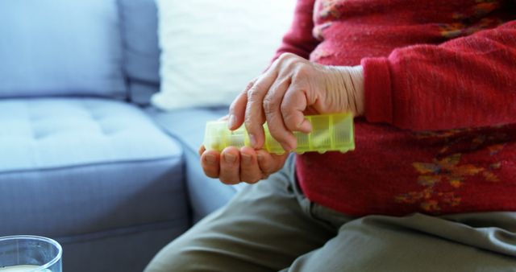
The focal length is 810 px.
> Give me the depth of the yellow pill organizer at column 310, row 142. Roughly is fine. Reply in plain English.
The camera is separated from the yellow pill organizer at column 310, row 142 by 0.82 m.
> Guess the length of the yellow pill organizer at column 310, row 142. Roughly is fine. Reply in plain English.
Taking its longest dimension, the yellow pill organizer at column 310, row 142 measures about 0.15 m.
